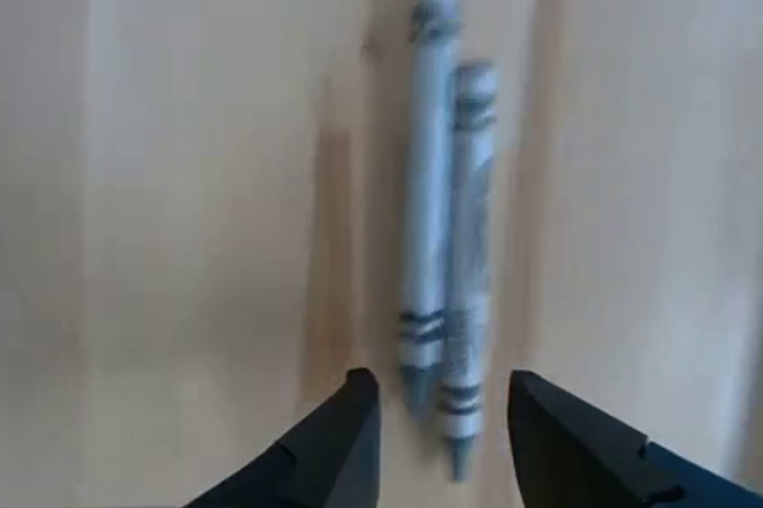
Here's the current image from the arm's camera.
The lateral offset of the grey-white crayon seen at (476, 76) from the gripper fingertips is 0.2 inches right.
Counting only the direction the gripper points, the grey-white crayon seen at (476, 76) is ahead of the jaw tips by 1.1 inches.
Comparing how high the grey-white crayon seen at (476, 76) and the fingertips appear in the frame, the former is higher.
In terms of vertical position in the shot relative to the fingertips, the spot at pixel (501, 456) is further down.
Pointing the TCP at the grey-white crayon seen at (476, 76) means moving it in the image up.
